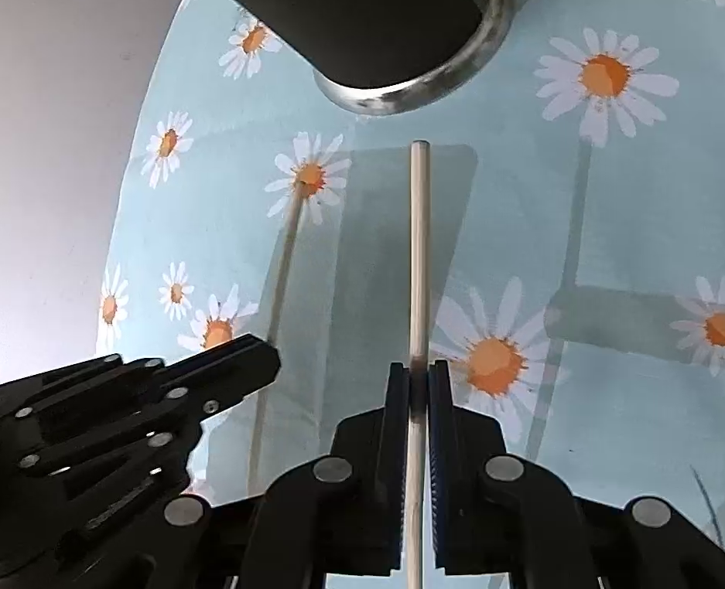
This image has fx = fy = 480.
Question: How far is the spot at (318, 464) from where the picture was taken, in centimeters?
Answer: 8.2 centimeters

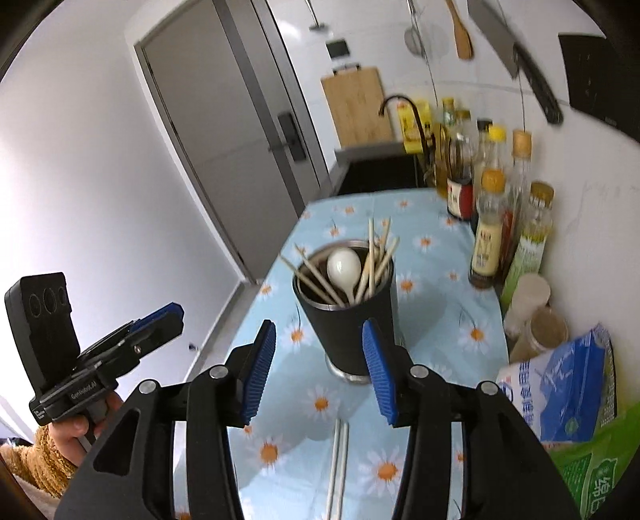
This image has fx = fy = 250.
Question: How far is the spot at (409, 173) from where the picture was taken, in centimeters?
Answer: 100.5 centimeters

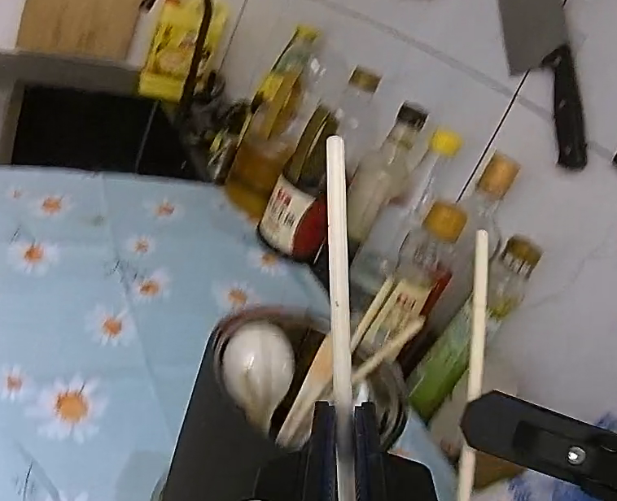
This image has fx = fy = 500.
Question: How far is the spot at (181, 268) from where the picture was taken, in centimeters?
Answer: 56.1 centimeters

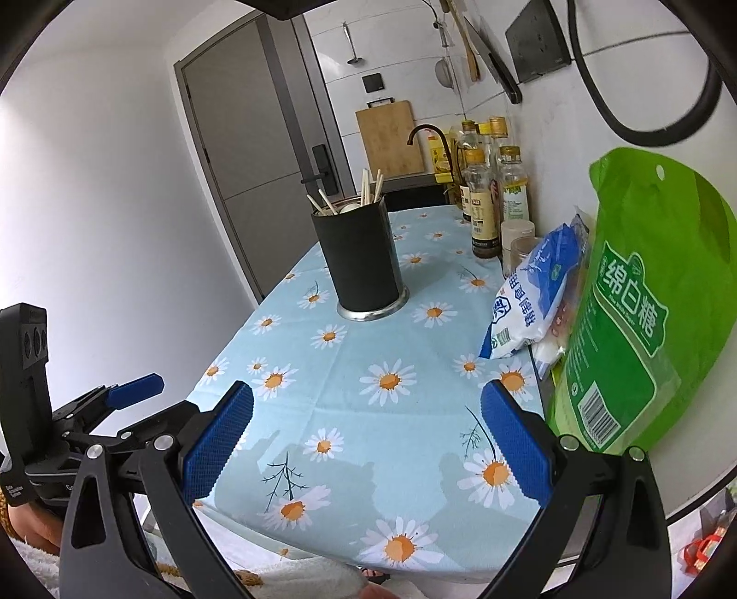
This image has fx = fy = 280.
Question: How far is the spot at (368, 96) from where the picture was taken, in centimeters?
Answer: 105.5 centimeters

